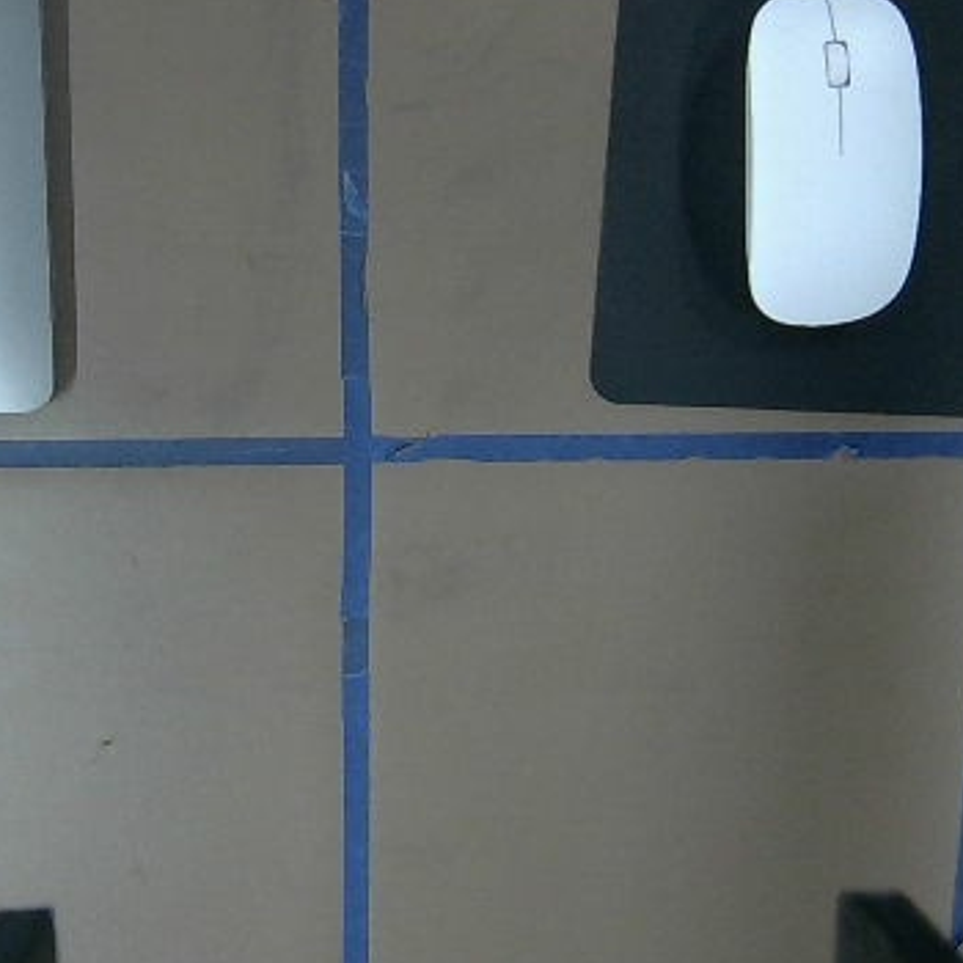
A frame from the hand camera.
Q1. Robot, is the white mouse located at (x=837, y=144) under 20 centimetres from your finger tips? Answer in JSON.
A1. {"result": false}

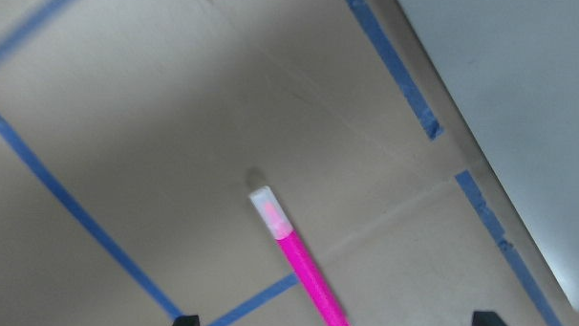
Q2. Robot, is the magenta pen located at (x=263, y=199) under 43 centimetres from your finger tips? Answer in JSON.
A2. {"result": true}

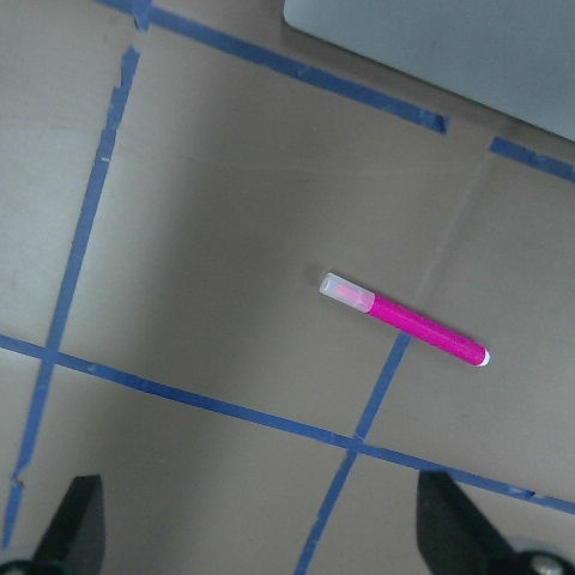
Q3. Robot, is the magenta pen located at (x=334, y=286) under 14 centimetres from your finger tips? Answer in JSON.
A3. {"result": false}

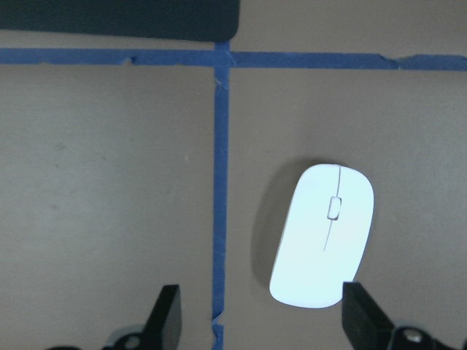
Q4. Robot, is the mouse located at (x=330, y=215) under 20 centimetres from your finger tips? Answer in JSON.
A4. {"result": true}

